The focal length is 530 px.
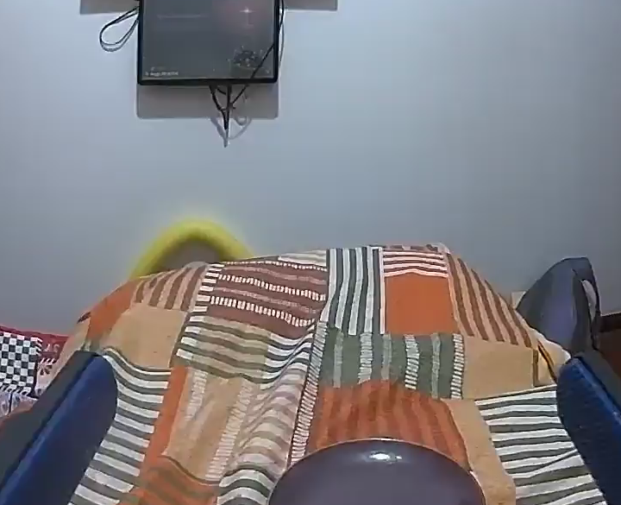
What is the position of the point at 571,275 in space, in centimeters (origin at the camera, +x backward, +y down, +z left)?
(-157.9, 8.9, -84.4)

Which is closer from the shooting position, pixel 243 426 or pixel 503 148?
pixel 243 426

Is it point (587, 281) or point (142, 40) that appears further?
point (587, 281)

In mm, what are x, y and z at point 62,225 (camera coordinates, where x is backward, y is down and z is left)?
(-1485, -68, 752)

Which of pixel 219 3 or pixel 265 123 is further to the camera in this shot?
pixel 265 123

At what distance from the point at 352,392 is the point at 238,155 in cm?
102.8

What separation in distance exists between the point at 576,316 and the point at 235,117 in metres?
1.224

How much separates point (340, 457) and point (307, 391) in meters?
0.129

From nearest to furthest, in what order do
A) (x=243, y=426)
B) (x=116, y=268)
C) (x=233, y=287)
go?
(x=243, y=426) → (x=233, y=287) → (x=116, y=268)

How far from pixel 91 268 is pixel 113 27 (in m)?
0.722

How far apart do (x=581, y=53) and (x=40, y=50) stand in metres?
1.764

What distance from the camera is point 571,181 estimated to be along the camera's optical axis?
5.638ft

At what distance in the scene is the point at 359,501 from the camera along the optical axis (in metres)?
0.457

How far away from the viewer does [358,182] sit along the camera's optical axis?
1.593 meters

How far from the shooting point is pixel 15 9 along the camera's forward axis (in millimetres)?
1269

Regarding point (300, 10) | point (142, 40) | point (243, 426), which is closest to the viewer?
point (243, 426)

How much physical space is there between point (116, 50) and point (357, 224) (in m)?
0.894

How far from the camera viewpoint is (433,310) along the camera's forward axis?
0.822 meters

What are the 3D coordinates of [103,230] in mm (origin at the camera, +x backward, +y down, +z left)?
(-1511, -58, 621)

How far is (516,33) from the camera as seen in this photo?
1528 millimetres

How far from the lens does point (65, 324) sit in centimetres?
157.3

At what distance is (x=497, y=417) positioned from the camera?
57.2 centimetres

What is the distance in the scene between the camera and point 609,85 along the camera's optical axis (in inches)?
64.30
